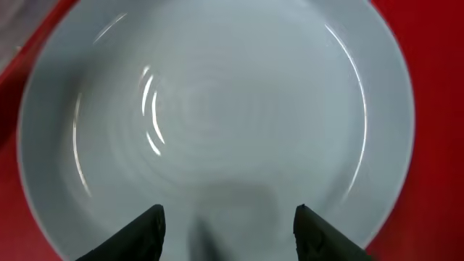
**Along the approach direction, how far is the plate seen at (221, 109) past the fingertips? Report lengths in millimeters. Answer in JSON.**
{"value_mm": 56}

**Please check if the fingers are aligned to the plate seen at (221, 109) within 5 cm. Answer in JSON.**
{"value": true}

